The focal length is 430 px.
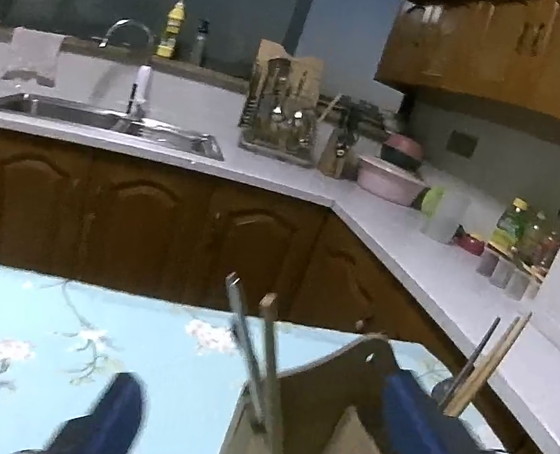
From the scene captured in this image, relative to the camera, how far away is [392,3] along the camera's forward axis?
1.83 meters

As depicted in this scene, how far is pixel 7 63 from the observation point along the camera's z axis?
1.37 meters

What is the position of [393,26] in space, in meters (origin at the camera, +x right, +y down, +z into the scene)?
(0.525, -0.931, 1.770)

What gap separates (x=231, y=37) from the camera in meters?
1.72

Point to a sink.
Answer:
[100,117]

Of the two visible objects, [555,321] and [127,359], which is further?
[555,321]

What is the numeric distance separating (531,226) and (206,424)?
1158mm

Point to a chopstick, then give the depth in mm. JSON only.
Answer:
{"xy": [273, 387], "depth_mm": 197}

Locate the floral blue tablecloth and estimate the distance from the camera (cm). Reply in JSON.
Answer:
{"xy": [4, 387], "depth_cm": 30.6}

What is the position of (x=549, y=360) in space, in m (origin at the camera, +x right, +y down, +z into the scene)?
(0.530, 0.245, 0.681)

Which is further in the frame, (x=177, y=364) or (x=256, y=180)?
(x=256, y=180)

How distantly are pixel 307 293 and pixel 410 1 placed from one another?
4.426ft

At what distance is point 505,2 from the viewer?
1.07 metres

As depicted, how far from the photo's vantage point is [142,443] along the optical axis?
31.9 cm

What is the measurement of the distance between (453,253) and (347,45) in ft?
3.74

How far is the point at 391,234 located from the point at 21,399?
39.33 inches

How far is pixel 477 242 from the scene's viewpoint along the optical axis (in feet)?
4.31

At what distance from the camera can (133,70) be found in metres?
1.53

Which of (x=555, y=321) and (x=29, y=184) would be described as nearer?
(x=555, y=321)

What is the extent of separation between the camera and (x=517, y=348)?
2.225ft

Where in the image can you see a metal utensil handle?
[244,352]
